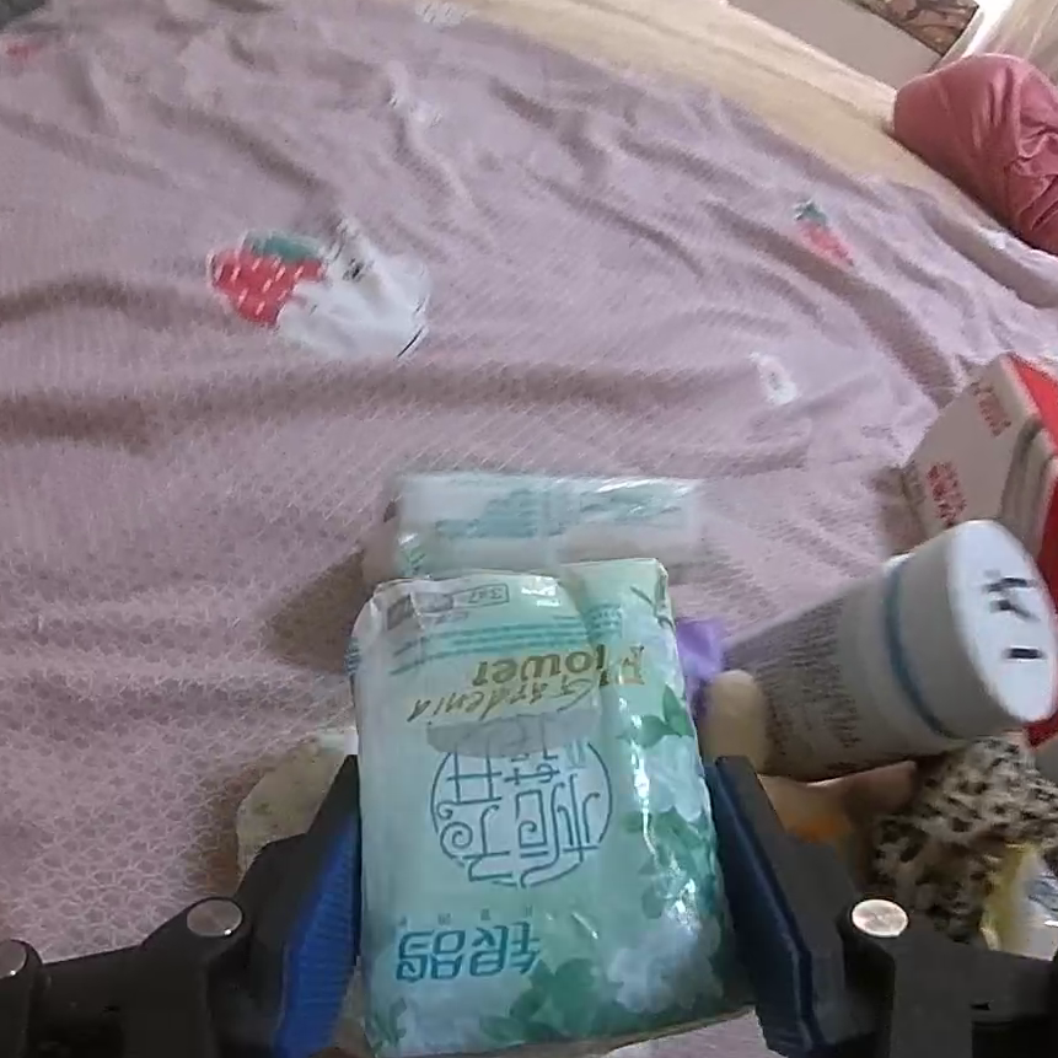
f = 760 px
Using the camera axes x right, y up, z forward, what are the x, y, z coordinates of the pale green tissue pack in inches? [-0.1, -0.7, 4.1]
